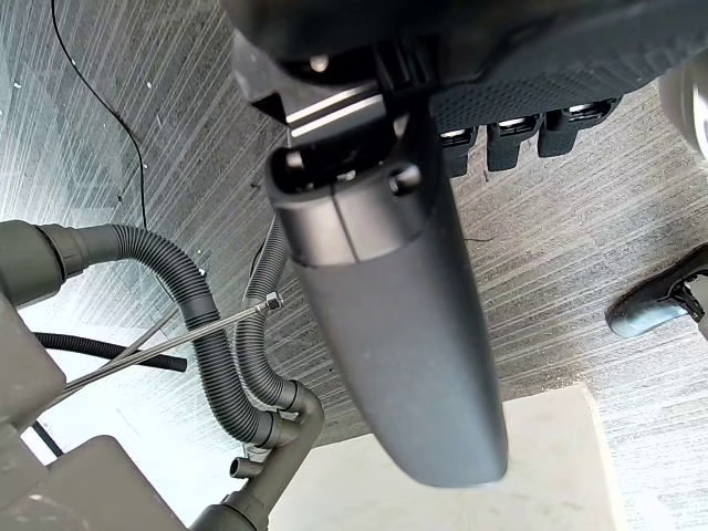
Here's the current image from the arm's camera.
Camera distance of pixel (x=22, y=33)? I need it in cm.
Approximately 75.8 cm
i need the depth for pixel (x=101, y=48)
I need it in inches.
Approximately 28.0 in
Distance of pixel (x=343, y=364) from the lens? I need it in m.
Approximately 0.063 m
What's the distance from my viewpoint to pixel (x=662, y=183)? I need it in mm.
Approximately 471 mm
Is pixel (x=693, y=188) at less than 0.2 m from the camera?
No
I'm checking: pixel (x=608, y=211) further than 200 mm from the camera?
Yes
